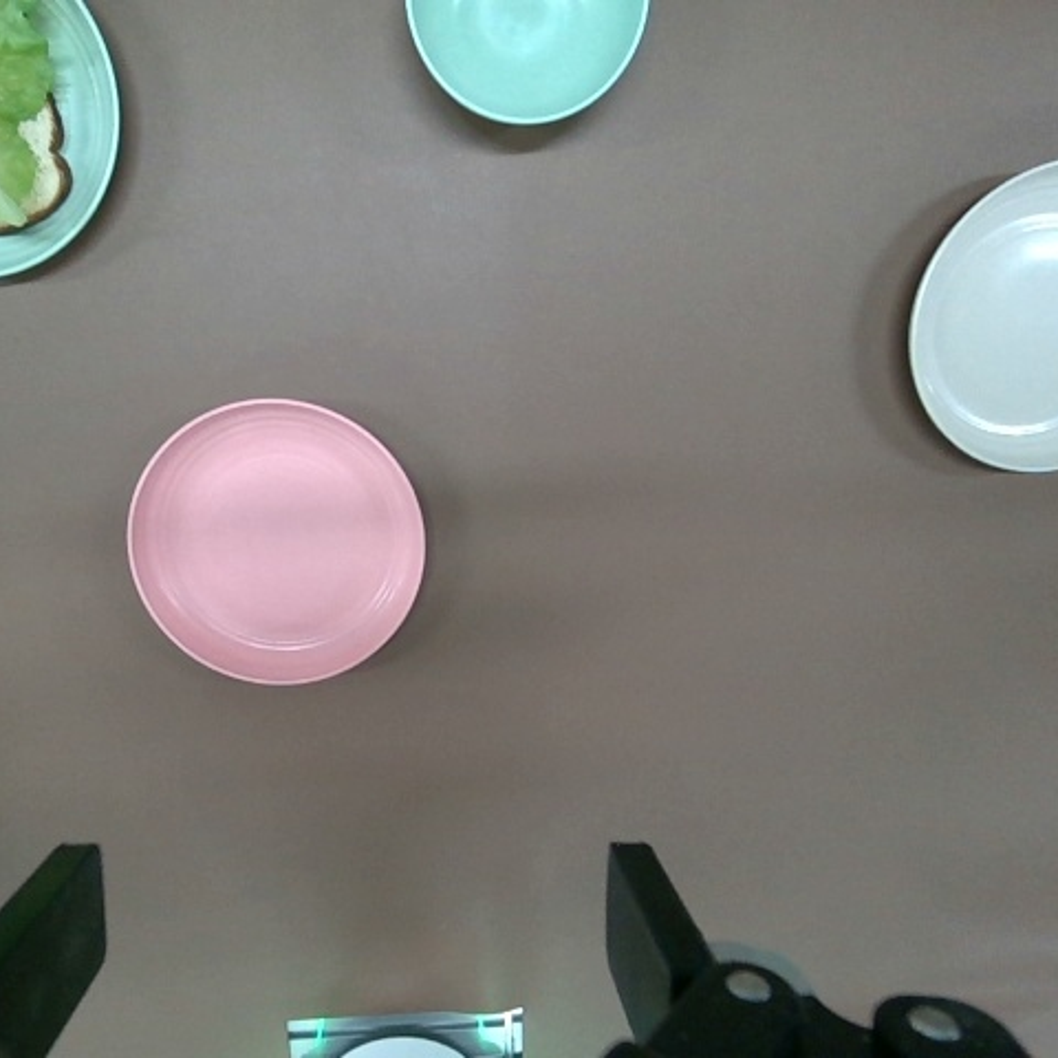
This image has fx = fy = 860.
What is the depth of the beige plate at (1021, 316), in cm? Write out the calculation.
True size ≈ 18.4 cm
Edges: (1008, 179), (1008, 470)
Size in the image = 470 − 179 = 291 px
Depth = focal length × true size / size in the image = 860 × 18.4 / 291 = 54.4 cm
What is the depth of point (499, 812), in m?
0.652
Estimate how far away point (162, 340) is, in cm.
56.1
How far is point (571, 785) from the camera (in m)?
0.648
